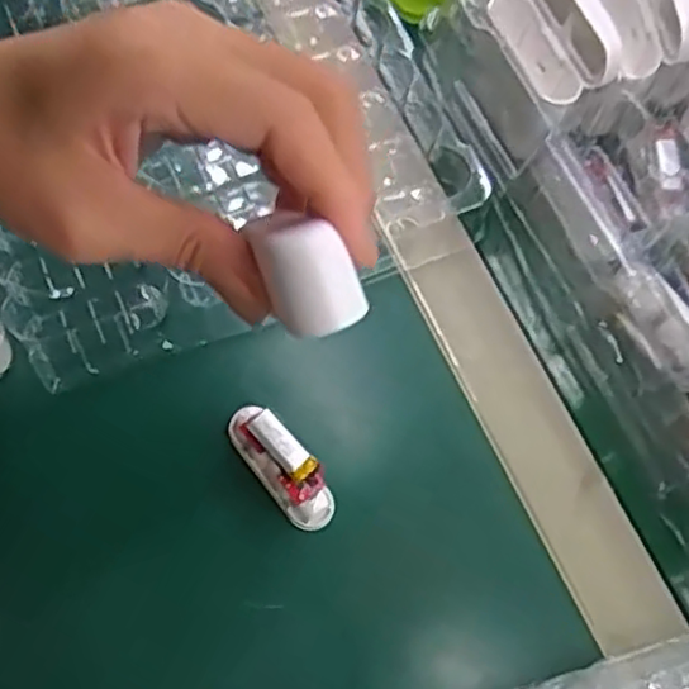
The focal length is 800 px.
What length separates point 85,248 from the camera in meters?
0.23

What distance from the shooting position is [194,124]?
0.709 feet

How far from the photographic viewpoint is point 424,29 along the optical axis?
43.9 cm

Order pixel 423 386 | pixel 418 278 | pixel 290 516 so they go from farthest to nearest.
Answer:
pixel 423 386 → pixel 418 278 → pixel 290 516

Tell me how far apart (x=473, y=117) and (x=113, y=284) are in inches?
7.47

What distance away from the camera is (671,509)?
1.213 ft

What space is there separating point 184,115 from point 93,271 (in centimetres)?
18.9

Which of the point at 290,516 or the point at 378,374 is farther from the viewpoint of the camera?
the point at 378,374

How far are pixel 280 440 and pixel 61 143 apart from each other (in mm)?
157

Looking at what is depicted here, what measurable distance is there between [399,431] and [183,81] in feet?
0.96

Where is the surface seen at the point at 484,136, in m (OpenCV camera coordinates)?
(0.065, -0.096, 0.409)

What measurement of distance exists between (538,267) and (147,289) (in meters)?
0.19

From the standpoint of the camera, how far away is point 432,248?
413mm

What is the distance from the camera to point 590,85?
393mm

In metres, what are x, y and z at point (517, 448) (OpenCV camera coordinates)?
(0.078, 0.050, 0.371)

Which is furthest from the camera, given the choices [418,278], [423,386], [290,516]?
[423,386]

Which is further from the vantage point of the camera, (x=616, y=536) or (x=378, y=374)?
(x=378, y=374)

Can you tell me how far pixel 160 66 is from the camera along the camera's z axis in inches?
8.22

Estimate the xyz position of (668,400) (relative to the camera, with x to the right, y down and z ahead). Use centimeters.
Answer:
(14.9, 2.9, 38.4)

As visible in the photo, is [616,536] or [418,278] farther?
[418,278]

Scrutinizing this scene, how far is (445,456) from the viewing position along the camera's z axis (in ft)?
1.54

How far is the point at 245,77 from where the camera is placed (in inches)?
8.49

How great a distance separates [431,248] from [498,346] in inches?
2.41
